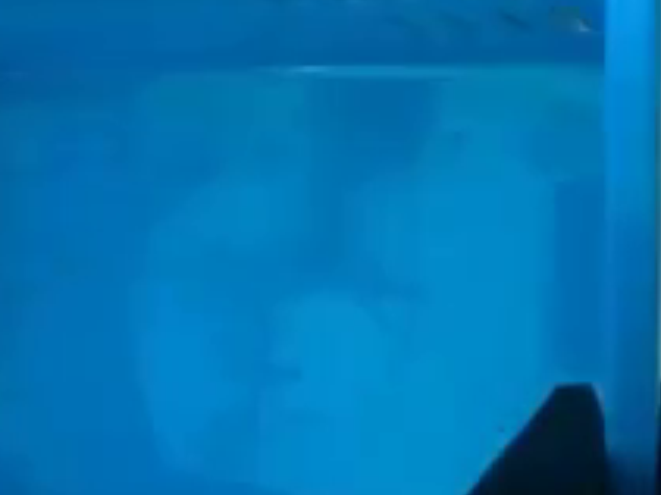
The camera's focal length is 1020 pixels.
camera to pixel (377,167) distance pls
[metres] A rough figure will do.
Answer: 0.17 meters
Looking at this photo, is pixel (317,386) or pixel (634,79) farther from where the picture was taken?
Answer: Pixel (317,386)
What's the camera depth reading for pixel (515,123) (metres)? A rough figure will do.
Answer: 0.16 meters
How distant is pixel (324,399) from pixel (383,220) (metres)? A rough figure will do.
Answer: 0.03 meters
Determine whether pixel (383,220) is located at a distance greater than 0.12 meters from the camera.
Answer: Yes
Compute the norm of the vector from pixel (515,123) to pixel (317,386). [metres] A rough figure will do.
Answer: 0.06 meters
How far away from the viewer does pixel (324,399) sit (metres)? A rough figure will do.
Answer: 0.18 meters
